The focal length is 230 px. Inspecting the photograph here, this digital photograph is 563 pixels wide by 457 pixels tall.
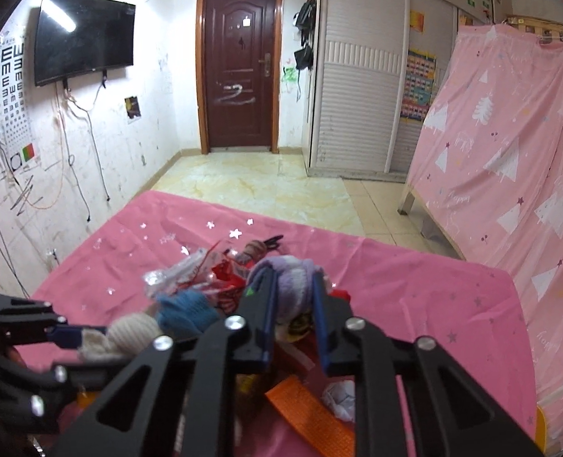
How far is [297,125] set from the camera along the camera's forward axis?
2373mm

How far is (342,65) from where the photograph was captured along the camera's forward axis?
1.479 meters

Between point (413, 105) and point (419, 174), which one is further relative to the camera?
point (413, 105)

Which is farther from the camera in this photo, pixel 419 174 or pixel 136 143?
pixel 136 143

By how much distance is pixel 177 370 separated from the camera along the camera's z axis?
6.5 centimetres

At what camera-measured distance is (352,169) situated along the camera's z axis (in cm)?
206.4

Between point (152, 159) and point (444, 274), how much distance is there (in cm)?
235.1

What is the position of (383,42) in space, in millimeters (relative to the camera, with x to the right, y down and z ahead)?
(802, -1510, 1303)

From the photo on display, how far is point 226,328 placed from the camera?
0.078 meters

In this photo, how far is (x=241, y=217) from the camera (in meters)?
0.295

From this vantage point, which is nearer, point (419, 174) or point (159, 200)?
point (159, 200)

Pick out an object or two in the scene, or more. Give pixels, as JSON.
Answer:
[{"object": "pink curtain", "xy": [517, 136]}]

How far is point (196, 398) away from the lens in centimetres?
4.7

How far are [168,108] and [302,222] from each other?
1943mm

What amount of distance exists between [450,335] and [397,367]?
157mm

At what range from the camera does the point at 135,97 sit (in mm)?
1442

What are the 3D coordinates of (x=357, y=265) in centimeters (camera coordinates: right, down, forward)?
(7.8, 3.9, 23.1)

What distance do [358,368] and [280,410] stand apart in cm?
8.0
